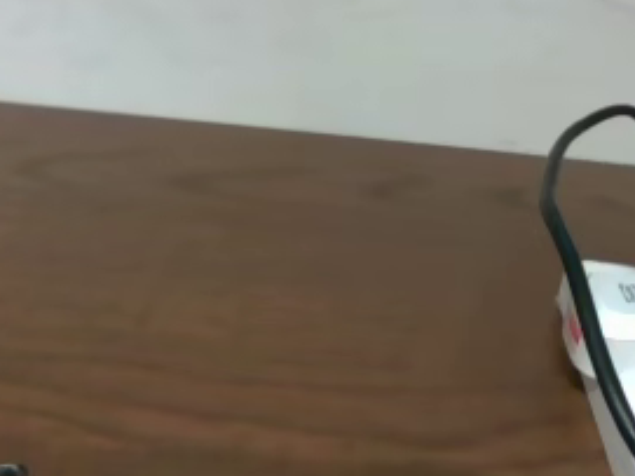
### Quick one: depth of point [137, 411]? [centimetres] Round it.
Roughly 33 cm

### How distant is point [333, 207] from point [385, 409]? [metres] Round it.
Roughly 0.19 m

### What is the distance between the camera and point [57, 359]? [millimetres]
Roughly 364 mm

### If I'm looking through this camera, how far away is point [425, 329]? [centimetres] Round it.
Roughly 39 cm

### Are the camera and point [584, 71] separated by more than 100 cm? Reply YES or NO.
NO

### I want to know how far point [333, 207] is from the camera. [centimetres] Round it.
Roughly 50 cm

